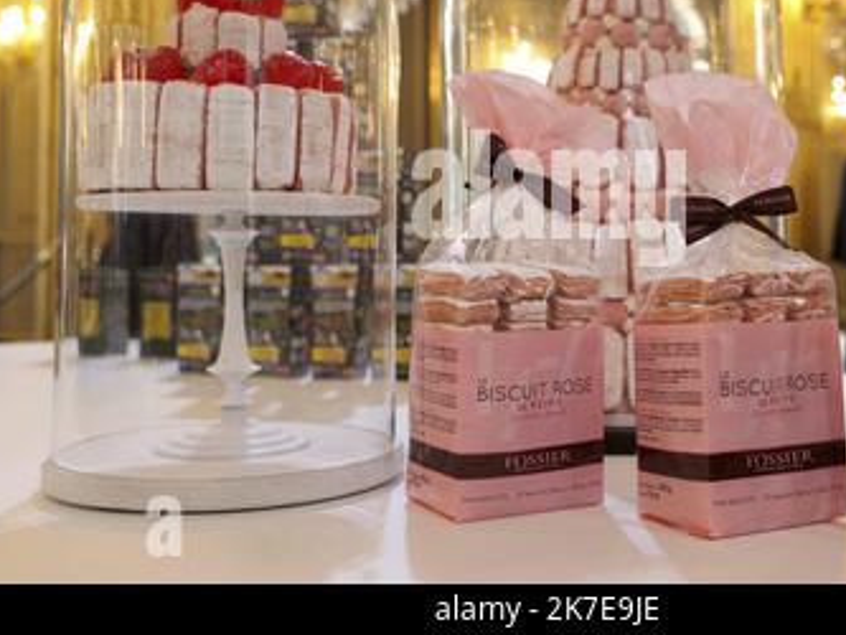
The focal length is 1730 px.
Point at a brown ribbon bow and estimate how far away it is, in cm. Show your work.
Position in the image: (735, 214)
Opposite edges: (684, 219), (796, 204)
Apparent size = sqrt((796 - 684)^2 + (219 - 204)^2) = 113 px
Real size ≈ 5.8 cm
Depth = focal length * real size / apparent size = 1730 * 5.8 / 113 = 88.8 cm
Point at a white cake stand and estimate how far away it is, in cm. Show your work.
Position in the image: (235, 435)
Opposite edges: (209, 509), (255, 191)
Apparent size = sqrt((255 - 209)^2 + (509 - 191)^2) = 321 px
Real size ≈ 18.2 cm
Depth = focal length * real size / apparent size = 1730 * 18.2 / 321 = 98.1 cm
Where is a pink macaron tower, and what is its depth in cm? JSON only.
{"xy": [616, 77], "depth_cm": 113.6}
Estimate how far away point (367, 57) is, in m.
1.240
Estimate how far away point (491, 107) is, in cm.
91.8
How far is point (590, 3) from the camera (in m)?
1.167
